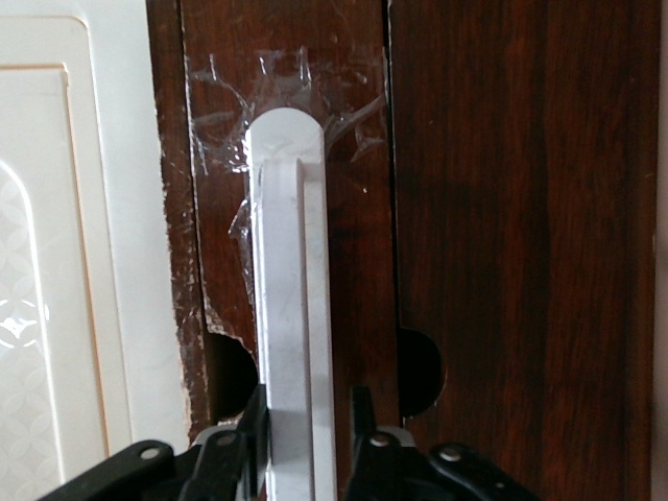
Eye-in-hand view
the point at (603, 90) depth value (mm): 165
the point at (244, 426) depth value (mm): 125
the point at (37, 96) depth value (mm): 169
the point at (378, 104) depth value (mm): 164
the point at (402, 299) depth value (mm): 172
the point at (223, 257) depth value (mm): 172
